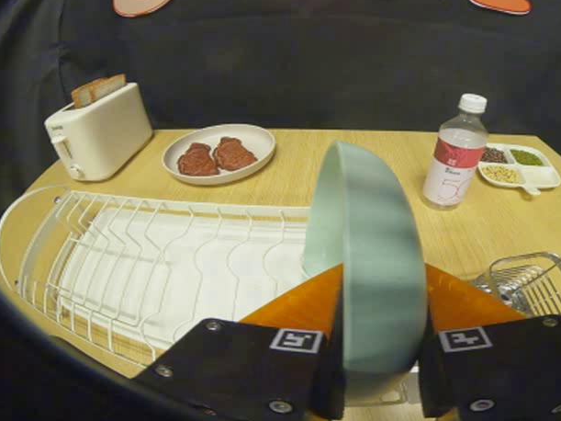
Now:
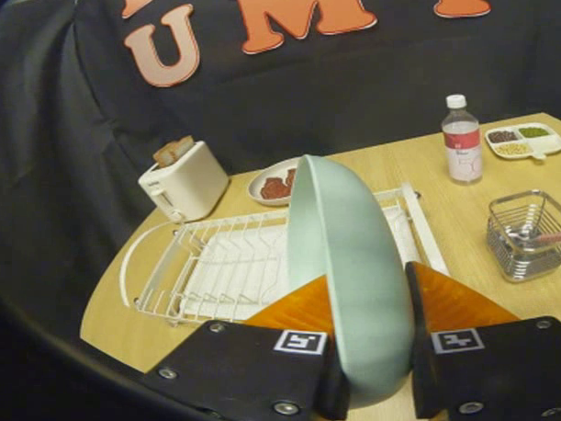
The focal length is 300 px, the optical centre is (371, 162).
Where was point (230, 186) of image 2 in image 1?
[149, 143]
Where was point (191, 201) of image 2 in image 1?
[94, 157]
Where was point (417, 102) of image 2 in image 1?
[400, 91]
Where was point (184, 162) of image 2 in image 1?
[99, 106]
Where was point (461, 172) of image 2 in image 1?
[439, 193]
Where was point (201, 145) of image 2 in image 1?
[131, 88]
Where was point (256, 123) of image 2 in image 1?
[205, 73]
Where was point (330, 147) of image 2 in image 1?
[277, 120]
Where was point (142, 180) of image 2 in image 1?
[49, 121]
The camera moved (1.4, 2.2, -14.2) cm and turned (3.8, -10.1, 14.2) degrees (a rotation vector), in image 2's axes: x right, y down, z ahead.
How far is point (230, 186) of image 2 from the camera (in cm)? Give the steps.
In image 1: (149, 143)
Lens distortion: too large to triangulate
Depth by eye ~ 70.3 cm
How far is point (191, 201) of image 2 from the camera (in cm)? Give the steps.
In image 1: (94, 157)
Lens distortion: too large to triangulate
Depth by eye ~ 54.6 cm
